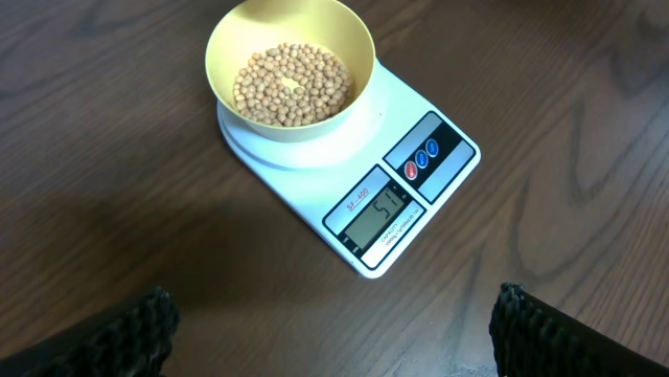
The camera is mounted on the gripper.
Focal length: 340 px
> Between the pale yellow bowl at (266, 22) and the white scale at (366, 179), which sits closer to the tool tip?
The white scale
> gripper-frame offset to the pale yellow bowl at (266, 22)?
Left by 2.2 inches, then up by 2.9 inches, then forward by 9.1 inches
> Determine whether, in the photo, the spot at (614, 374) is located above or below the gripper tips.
Below
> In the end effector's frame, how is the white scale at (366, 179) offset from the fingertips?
Right by 0.9 inches, then down by 1.6 inches, then forward by 7.0 inches
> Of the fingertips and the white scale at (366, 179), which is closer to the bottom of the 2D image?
The fingertips
